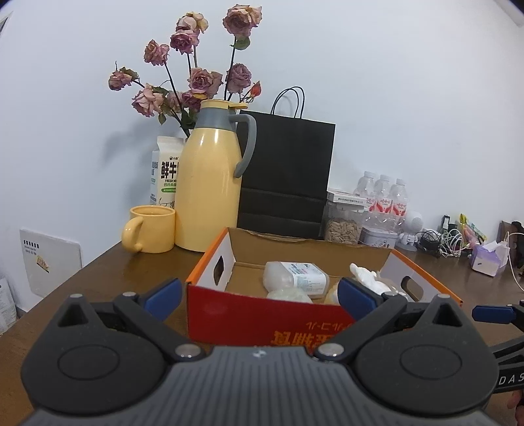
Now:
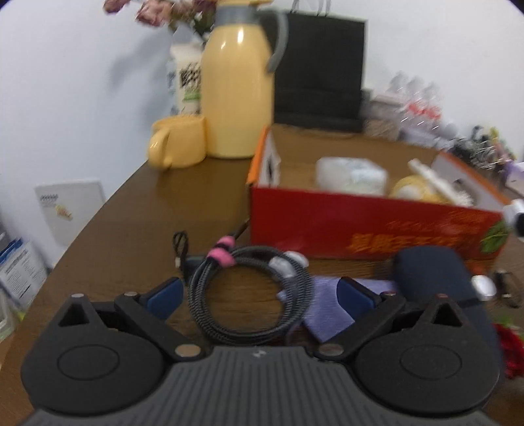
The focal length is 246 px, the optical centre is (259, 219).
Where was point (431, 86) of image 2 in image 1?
[397, 183]
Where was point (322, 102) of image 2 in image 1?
[287, 204]
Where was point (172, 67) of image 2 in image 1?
[156, 157]
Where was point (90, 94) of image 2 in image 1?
[84, 160]
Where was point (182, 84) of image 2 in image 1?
[163, 175]
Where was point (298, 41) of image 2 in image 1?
[271, 144]
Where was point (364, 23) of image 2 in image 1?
[334, 126]
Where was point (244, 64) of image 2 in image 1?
[215, 167]
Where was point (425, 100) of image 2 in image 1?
[390, 198]
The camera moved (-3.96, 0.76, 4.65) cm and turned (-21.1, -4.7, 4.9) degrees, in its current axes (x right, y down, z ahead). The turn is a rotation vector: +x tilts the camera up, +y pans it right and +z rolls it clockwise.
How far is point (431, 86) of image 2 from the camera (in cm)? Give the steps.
In image 1: (397, 183)
Lens distortion: too large to triangulate
Estimated depth ~ 53.4 cm
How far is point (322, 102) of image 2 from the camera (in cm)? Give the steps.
In image 1: (287, 204)
Lens distortion: too large to triangulate
Estimated depth ~ 51.6 cm
